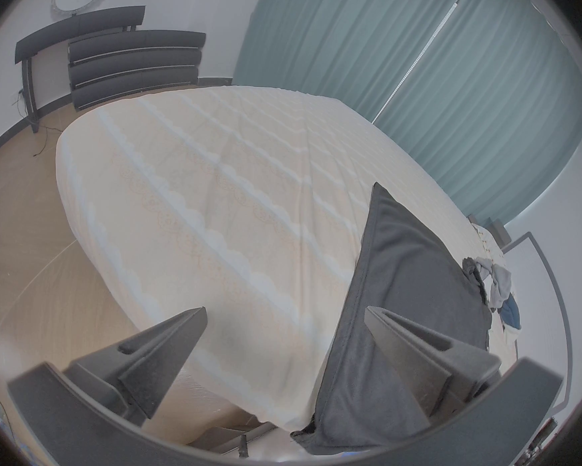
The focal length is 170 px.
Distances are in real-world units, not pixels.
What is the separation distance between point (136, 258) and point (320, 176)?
26.8 cm

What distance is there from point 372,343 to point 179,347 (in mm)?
172

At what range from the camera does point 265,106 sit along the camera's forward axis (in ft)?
1.21

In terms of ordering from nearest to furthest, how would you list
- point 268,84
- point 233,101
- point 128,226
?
point 128,226, point 233,101, point 268,84

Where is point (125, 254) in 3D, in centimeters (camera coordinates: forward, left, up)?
(10.4, 13.2, -1.8)

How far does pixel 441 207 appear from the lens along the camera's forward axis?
0.63 metres

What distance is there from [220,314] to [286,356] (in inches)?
2.41

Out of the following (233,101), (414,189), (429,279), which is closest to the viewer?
(429,279)

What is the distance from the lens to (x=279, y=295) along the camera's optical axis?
14.4 centimetres

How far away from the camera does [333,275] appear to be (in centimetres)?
18.3

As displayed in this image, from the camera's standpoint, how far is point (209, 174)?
0.583 feet

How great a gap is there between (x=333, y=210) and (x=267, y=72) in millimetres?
2036

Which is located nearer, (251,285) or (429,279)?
(251,285)

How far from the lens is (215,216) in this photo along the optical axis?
155mm

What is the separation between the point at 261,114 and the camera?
33.3 centimetres

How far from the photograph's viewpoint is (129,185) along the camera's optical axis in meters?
0.13

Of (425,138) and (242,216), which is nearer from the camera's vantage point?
(242,216)

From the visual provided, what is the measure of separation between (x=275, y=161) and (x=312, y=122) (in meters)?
0.30

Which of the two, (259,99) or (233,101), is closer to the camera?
(233,101)

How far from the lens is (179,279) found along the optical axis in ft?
0.38

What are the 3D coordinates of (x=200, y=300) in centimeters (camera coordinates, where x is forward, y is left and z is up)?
(11.5, 6.7, -5.1)

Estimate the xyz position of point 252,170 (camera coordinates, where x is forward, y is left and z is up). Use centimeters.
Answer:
(21.2, 5.0, 8.1)

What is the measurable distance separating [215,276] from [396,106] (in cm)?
170.6
